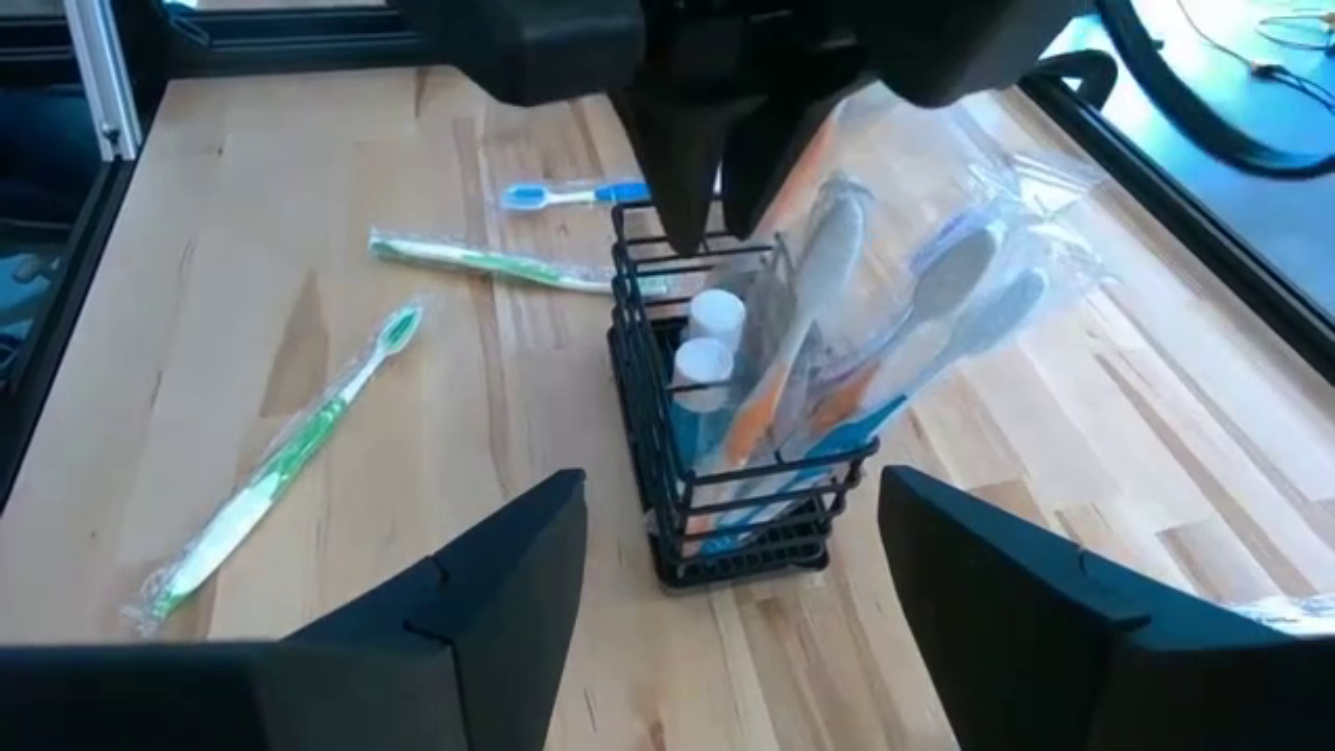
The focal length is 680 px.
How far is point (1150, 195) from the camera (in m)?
0.519
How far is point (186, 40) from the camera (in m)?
0.515
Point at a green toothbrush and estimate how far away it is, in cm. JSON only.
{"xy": [257, 497], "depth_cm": 31.1}
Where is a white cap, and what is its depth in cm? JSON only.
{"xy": [716, 305], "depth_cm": 27.6}
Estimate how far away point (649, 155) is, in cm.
21.3
